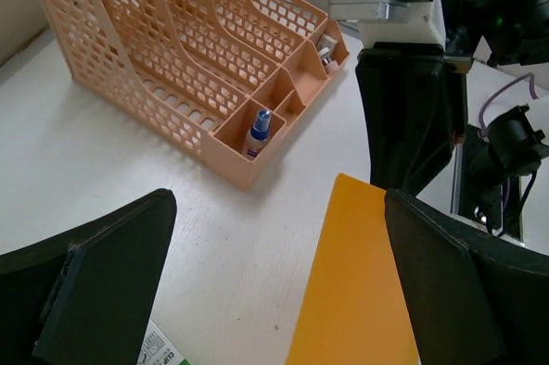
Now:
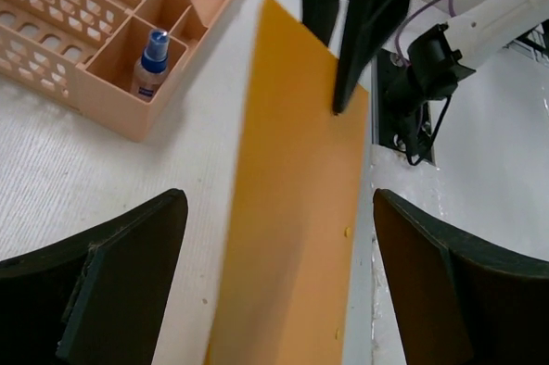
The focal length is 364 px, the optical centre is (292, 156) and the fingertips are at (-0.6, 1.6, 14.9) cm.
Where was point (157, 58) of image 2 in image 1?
[261, 129]
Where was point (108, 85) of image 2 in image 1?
[227, 147]
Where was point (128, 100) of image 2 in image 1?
[238, 159]
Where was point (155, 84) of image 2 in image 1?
[259, 148]
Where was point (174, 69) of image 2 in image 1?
[274, 138]
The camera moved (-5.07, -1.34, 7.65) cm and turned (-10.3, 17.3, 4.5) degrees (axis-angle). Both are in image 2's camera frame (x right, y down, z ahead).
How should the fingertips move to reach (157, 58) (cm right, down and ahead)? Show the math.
Match in image 1: (261, 129)
Lens distortion: small, but there's too little parallax to triangulate reliably
Depth by eye ~ 32.3 cm
Right of the camera = (x - centre x) * depth / focal length = (157 - 292) * 32.3 / 364 = -12.0 cm
Down from the camera = (y - centre y) * depth / focal length = (58 - 156) * 32.3 / 364 = -8.7 cm
Offset = (right, down, depth) - fingertips = (-12.0, -8.7, 32.3) - (-0.6, 1.6, 14.9) = (-11.4, -10.3, 17.4) cm
If I closed now, would that point be between the fingertips? no
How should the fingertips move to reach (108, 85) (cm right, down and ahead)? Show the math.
Match in image 1: (227, 147)
Lens distortion: small
Without the rotation = (227, 147) rotated by (10.3, -17.3, -4.5) degrees = (97, 86)
Parallax in x = 97 - 108 = -11 px
Pixels from centre = 97 - 292 = -195 px
Depth = (focal length * move right - pixels from centre * move ahead) / parallax = (364 * (-5.07) - (-195) * 7.65) / (-11) = (-1845.48 - (-1491.75)) / (-11) = -353.73 / (-11) = 32.2 cm
Right of the camera ~ -16.4 cm
Down from the camera ~ -6.3 cm
Offset = (right, down, depth) - fingertips = (-16.4, -6.3, 32.2) - (-0.6, 1.6, 14.9) = (-15.8, -7.9, 17.3) cm
If I closed now, would that point be between the fingertips? no
